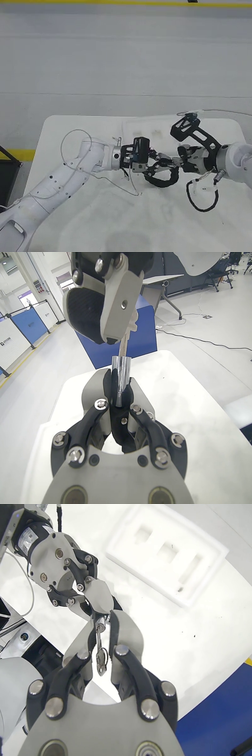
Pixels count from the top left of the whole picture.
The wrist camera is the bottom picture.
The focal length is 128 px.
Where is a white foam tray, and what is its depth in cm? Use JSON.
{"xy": [167, 551], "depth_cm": 36.7}
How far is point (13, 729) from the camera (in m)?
0.327
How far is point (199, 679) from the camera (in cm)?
42.4
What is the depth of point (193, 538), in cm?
35.0
